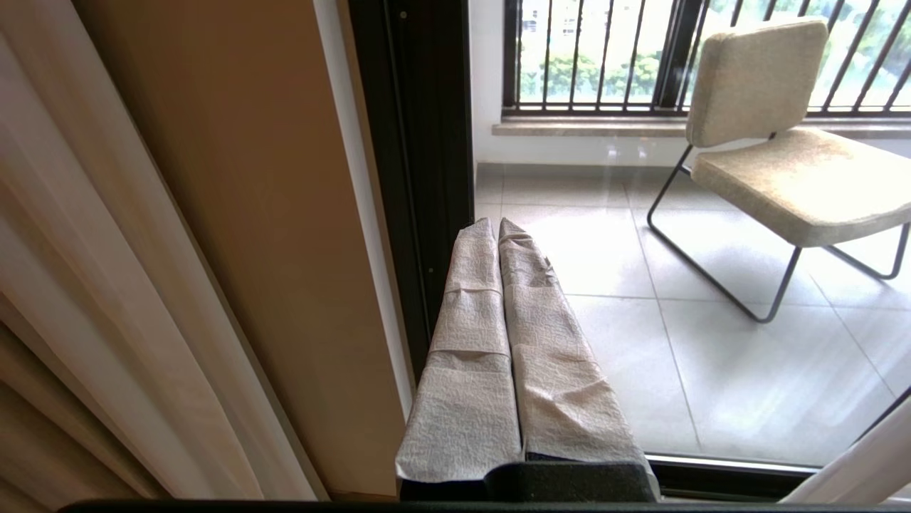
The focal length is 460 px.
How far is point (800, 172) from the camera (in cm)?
152.4
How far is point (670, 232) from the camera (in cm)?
186.4
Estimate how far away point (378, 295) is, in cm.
64.3
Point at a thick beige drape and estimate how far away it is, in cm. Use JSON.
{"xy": [112, 307], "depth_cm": 49.3}
